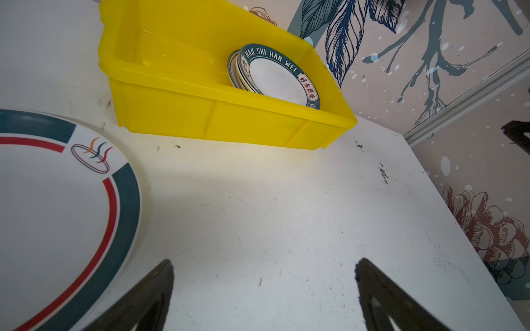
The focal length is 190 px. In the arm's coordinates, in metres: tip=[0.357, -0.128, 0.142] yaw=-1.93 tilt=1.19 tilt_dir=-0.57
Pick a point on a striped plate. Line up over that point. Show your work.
Striped plate: at (57, 200)
Going straight down, the gripper lands at: (202, 295)
Error right in the picture ≈ -0.140 m
Error up in the picture ≈ 0.061 m
Picture right, in the arm's axes = (cos(yaw), sin(yaw)) = (cos(-1.93), sin(-1.93)) = (-0.352, -0.936)
Picture up, in the arm's axes = (-sin(yaw), cos(yaw)) = (0.936, -0.352)
Move = error right × picture right + error up × picture up = -0.140 × (-0.352, -0.936) + 0.061 × (0.936, -0.352) = (0.106, 0.110) m
New position = tip + move = (0.357, -0.128) + (0.106, 0.110) = (0.463, -0.018) m
Length of the move = √(0.106² + 0.110²) = 0.153 m
Lined up before moving (within 0.02 m)? 0.153 ≥ 0.02, so no
